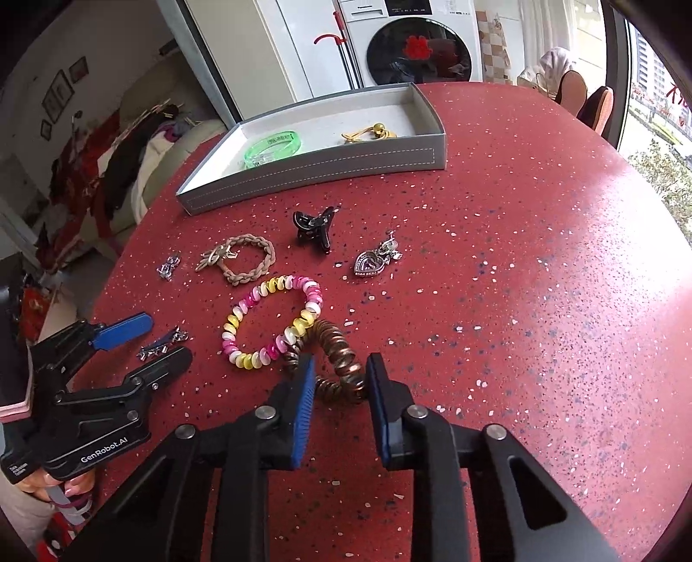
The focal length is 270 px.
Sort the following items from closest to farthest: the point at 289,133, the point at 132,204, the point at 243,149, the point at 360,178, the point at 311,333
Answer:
the point at 311,333, the point at 360,178, the point at 289,133, the point at 243,149, the point at 132,204

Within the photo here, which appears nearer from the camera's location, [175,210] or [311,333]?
[311,333]

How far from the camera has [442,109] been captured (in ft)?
0.943

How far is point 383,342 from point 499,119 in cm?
34.2

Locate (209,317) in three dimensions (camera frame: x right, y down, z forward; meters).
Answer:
(-0.097, 0.017, 0.183)

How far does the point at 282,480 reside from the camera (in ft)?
0.366

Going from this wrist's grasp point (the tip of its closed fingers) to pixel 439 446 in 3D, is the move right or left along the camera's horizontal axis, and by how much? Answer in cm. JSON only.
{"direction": "right", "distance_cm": 2.6}

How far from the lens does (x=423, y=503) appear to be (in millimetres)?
44

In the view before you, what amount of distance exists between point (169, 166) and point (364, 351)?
1.067 meters

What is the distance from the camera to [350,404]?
12.5 centimetres

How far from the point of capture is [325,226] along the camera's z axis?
179 mm

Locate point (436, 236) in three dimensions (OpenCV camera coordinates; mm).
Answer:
(66, -40, 169)

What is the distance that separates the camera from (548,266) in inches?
5.26

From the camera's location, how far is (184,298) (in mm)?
203

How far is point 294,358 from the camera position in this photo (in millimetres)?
140

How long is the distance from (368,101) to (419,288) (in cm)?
33.2

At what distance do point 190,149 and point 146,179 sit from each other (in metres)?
0.245

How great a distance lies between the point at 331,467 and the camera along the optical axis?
0.365 ft

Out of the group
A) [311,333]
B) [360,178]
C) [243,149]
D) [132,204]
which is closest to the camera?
[311,333]

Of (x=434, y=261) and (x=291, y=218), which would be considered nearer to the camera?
(x=434, y=261)

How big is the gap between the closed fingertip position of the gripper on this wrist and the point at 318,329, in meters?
0.023

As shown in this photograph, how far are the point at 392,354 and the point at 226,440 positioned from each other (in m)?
0.093

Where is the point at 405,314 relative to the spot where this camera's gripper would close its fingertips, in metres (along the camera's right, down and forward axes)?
(0.036, -0.026, 0.016)

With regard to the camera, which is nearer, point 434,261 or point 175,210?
point 434,261

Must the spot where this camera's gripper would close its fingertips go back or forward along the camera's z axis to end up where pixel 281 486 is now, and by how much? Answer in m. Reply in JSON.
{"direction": "back", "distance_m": 0.020}

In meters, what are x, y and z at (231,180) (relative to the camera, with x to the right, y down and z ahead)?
(-0.107, -0.115, 0.233)

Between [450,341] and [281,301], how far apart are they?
0.351ft
